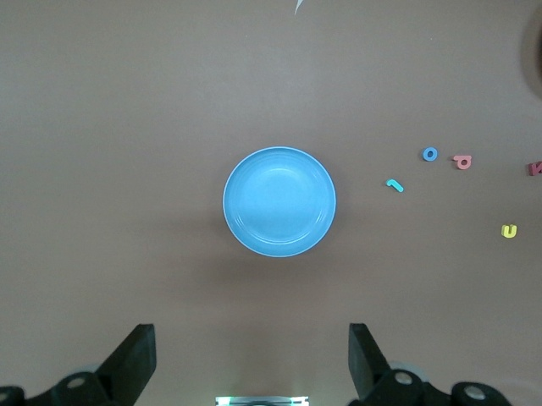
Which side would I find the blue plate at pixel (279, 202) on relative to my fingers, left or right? right
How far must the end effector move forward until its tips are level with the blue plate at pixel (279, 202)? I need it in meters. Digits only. 0.432
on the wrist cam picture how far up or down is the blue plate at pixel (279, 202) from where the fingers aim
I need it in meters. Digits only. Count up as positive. 0.032
